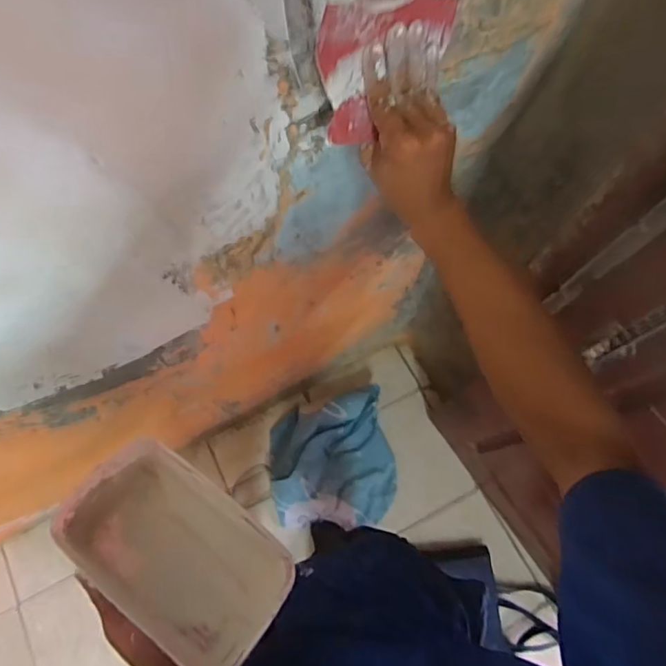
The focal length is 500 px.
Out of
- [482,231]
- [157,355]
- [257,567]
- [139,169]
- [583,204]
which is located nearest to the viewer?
[139,169]

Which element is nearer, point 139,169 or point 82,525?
point 139,169

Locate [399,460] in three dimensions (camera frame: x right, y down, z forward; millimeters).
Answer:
(177, 348, 1410)

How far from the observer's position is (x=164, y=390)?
0.90 meters

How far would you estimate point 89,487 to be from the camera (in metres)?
0.43

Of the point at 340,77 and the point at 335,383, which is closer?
the point at 340,77

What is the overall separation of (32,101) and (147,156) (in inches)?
3.59

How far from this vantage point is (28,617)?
4.104 feet

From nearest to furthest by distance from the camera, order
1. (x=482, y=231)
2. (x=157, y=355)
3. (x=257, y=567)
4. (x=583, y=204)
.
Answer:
(x=257, y=567) < (x=583, y=204) < (x=157, y=355) < (x=482, y=231)

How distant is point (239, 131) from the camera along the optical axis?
1.278 ft

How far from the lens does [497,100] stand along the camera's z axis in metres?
0.56

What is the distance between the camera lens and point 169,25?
281 mm

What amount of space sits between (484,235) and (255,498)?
95.0 cm

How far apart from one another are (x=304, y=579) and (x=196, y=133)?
46.3 cm

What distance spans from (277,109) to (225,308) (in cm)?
35.5

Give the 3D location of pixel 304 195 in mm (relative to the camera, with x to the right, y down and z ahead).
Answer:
(-32, -147, 529)

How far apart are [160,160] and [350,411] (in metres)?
1.06

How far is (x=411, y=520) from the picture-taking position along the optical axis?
1.36 metres

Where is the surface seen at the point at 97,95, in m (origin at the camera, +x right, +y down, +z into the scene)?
(-0.146, -0.147, 0.294)

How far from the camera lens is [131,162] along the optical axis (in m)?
0.35

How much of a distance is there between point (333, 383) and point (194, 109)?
47.39 inches

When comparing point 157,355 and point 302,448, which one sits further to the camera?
point 302,448

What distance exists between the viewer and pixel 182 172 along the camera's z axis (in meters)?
0.39
